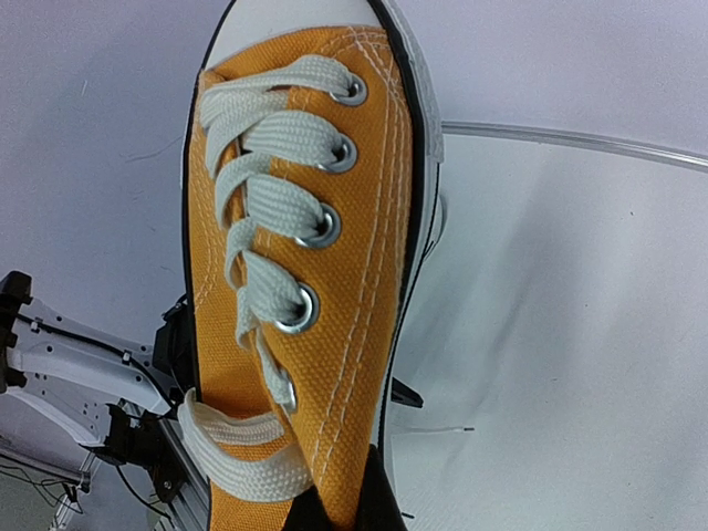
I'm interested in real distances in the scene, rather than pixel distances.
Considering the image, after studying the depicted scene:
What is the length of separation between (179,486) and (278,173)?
1.978 ft

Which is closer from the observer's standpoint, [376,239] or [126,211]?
[376,239]

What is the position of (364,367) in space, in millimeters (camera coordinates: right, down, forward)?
(4, 20, 74)

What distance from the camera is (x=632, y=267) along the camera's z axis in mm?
344

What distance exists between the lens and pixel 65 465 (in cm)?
61.3

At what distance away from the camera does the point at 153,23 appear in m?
0.533

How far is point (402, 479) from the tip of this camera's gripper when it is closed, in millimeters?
328

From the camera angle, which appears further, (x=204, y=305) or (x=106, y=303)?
(x=106, y=303)

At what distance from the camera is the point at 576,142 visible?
474 millimetres

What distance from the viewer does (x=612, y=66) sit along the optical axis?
0.366 m

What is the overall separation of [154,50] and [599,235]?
75.7 centimetres

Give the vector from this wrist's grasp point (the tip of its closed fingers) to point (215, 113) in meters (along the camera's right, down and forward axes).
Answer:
(-0.038, -0.093, 0.001)

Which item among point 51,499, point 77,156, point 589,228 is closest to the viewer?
point 589,228

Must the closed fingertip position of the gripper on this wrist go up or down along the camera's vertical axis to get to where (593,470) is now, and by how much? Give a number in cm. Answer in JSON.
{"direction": "down", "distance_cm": 13.8}

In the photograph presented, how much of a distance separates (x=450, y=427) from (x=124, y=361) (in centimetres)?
33.8

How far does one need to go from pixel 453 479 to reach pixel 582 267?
0.274 m

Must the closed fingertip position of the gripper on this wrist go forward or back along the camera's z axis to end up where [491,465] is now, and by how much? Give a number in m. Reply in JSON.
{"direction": "forward", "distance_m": 0.231}

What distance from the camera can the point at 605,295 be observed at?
1.144 feet

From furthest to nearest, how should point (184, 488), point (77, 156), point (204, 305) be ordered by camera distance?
1. point (77, 156)
2. point (184, 488)
3. point (204, 305)

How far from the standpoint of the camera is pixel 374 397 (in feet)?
0.245

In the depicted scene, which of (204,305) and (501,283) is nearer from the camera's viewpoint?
(204,305)

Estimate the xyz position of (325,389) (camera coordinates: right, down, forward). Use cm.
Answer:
(-0.4, 2.4, 7.1)

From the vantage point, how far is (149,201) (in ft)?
2.074

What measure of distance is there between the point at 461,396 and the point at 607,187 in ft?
1.071

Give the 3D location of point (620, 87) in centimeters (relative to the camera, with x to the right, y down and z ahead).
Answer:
(36.9, -24.0, 38.2)

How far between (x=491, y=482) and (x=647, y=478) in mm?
156

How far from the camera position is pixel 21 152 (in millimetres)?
449
